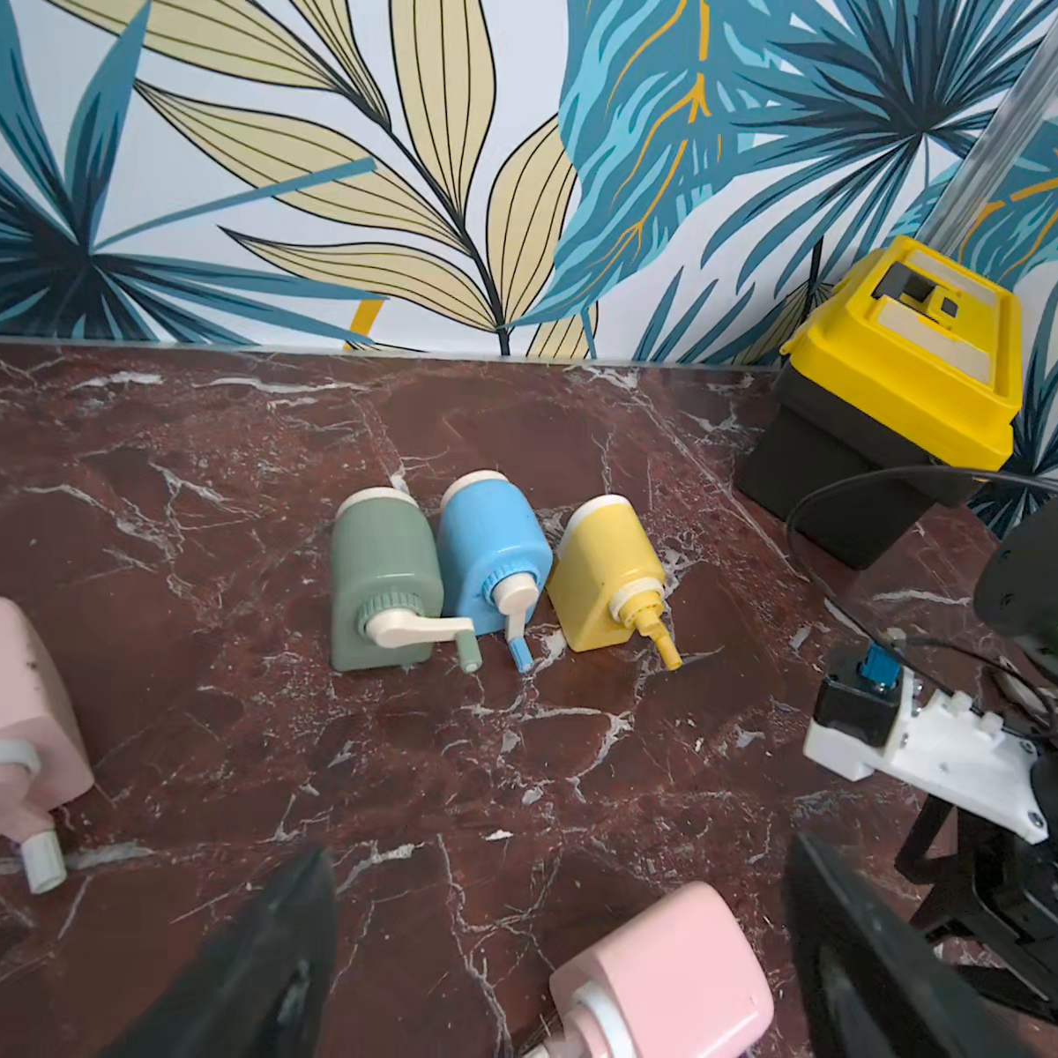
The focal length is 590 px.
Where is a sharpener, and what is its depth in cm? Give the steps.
Pixel: (668, 981)
Endpoints: (557, 969), (762, 969)
Size in the image = 762 − 557 = 205 px
Real size ≈ 8.5 cm
Depth = focal length × real size ÷ size in the image = 590 × 8.5 ÷ 205 = 24.5 cm
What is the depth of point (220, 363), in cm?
48.4
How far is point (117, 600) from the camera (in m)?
0.337
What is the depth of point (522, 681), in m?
0.379
